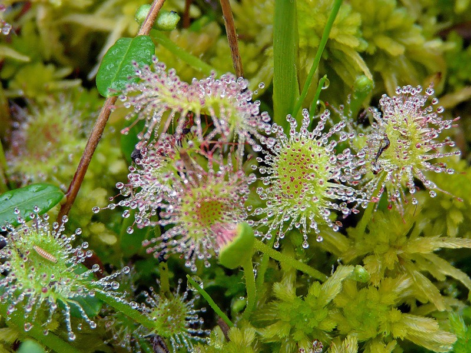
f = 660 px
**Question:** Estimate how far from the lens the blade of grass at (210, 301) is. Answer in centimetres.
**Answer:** 9.1 centimetres

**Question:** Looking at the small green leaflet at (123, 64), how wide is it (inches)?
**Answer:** 0.2 inches

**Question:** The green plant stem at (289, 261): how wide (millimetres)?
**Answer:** 1 millimetre

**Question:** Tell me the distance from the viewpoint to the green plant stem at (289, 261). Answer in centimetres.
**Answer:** 9.3 centimetres

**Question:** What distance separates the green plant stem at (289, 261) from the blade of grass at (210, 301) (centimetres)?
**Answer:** 1.3 centimetres

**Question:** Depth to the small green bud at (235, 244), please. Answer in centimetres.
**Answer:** 7.7 centimetres

